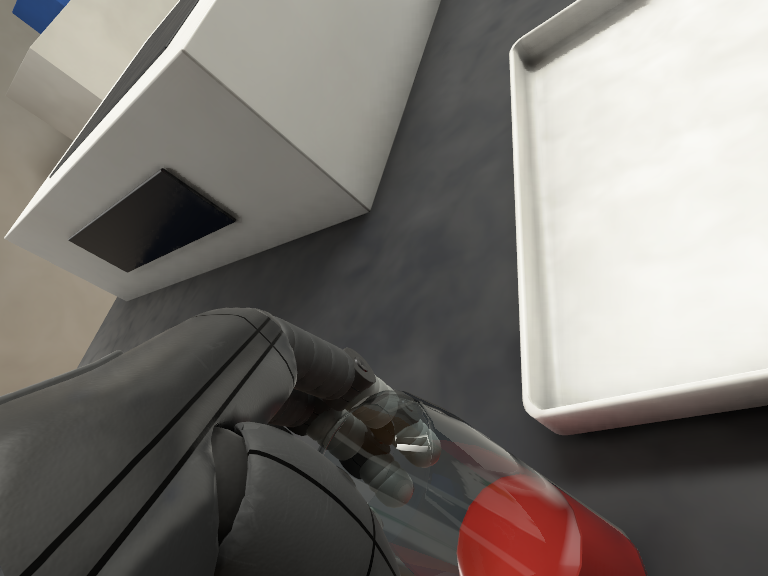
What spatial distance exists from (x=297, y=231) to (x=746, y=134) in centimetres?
35.6

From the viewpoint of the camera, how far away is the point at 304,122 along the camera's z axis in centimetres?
39.5

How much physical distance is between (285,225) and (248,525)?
433mm

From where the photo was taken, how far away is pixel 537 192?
299 millimetres

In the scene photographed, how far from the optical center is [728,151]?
232 mm

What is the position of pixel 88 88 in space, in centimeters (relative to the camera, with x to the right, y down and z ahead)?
(-133.4, -90.1, 234.5)

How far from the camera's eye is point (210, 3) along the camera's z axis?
35.8cm

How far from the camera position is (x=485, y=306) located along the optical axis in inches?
11.45

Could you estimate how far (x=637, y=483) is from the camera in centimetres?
19.3

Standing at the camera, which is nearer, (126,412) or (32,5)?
(126,412)

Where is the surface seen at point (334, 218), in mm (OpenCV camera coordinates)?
(-43, -61, 455)

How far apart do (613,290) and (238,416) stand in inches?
7.84

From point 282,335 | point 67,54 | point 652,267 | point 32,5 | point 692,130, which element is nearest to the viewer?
point 282,335

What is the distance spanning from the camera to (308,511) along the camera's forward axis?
73mm

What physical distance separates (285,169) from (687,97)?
10.84 inches

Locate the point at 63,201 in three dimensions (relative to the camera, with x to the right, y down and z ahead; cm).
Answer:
(-34.7, -9.4, 56.2)

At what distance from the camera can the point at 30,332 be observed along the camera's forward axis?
112.11 inches

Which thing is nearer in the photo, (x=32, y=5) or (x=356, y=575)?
(x=356, y=575)

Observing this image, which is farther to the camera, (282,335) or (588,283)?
(588,283)

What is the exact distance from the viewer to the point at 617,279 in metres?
0.24

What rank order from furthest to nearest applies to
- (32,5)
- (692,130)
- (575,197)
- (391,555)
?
(32,5)
(575,197)
(692,130)
(391,555)

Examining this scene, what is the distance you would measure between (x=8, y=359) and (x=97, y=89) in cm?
150.8

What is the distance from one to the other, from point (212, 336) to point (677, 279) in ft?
0.65
